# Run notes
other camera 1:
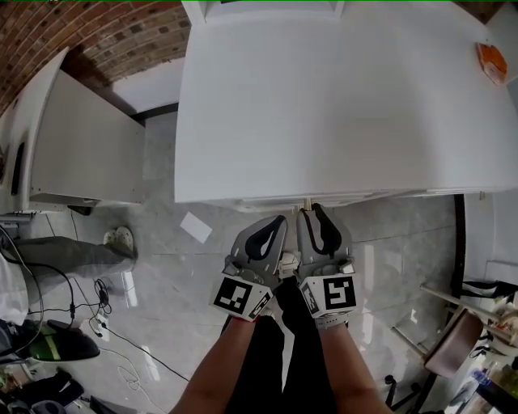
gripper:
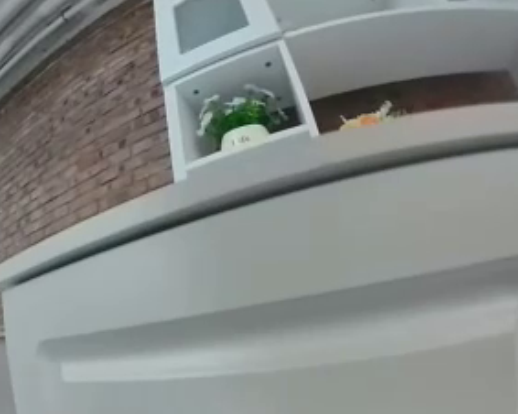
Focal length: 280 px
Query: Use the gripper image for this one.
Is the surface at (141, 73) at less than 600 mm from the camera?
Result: no
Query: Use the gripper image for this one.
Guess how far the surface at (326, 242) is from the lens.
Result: 107 mm
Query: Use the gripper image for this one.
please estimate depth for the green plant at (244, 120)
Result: 628 mm
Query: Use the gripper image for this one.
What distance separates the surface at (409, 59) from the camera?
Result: 721 mm
